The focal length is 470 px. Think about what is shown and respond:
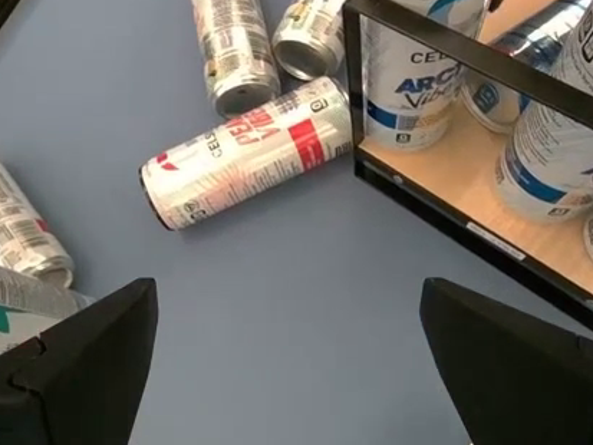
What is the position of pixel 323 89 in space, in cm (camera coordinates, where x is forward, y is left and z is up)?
(32.2, -1.8, 9.1)

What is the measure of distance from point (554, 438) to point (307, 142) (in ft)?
0.88

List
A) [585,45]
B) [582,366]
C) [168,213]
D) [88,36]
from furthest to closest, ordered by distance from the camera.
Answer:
[88,36] → [168,213] → [585,45] → [582,366]

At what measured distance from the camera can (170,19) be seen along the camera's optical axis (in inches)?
16.89

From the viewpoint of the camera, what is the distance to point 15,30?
0.45 meters

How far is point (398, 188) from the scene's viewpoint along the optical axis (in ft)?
1.10

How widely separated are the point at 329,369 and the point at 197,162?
0.17 metres

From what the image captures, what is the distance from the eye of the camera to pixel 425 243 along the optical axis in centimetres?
33.8

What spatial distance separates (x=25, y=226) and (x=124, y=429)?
0.30m

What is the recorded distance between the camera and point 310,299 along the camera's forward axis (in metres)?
0.34

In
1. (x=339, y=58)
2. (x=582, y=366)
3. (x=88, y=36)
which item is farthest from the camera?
(x=88, y=36)

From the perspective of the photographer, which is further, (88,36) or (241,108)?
(88,36)

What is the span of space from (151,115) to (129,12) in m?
0.12

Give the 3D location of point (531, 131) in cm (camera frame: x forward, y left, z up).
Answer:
(23.9, -11.4, 4.5)

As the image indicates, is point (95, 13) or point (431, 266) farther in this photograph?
point (95, 13)

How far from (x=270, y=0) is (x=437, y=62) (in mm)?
261

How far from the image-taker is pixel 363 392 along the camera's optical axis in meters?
0.31

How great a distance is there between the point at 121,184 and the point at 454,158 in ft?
0.85

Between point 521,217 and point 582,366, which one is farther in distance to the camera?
point 521,217

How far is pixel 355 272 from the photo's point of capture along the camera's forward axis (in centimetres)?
33.8

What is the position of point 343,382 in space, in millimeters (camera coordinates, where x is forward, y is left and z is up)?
(316, -31, -107)

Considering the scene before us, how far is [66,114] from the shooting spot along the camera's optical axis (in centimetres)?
41.0

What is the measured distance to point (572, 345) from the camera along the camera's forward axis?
7.5cm
